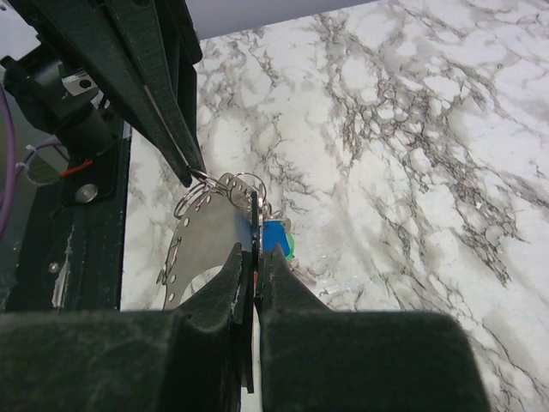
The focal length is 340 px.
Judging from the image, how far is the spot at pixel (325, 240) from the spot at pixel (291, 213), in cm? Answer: 5.2 centimeters
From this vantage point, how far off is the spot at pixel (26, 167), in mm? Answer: 478 millimeters
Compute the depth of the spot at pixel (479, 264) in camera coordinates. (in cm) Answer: 32.6 centimeters
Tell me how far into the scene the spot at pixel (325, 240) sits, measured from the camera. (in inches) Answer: 14.2 inches
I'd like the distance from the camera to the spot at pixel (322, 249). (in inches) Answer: 14.0 inches
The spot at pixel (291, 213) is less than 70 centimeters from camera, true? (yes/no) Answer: yes
